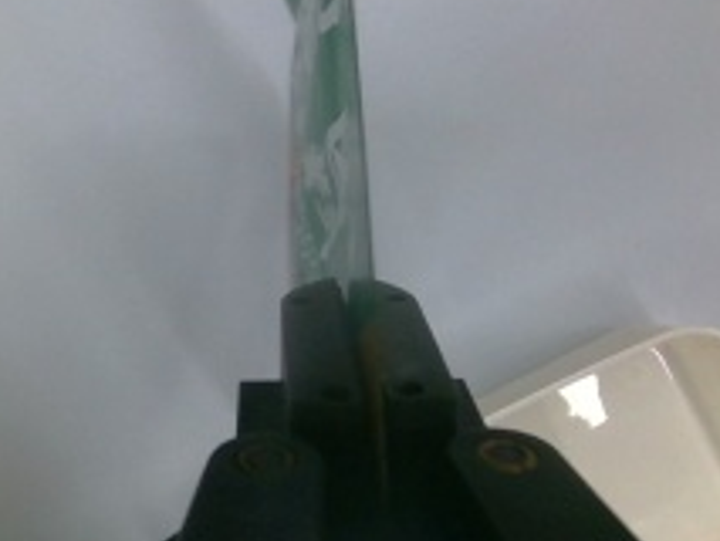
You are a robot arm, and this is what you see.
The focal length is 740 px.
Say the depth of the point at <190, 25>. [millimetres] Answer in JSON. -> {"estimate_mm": 310}
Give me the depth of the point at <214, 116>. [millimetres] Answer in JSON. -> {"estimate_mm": 313}
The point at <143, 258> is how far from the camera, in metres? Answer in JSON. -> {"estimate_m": 0.316}
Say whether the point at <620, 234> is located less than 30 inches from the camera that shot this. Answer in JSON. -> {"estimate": true}
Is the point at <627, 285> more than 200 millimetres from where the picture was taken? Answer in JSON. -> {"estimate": true}
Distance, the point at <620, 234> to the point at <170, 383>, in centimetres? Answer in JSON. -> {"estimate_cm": 20.5}
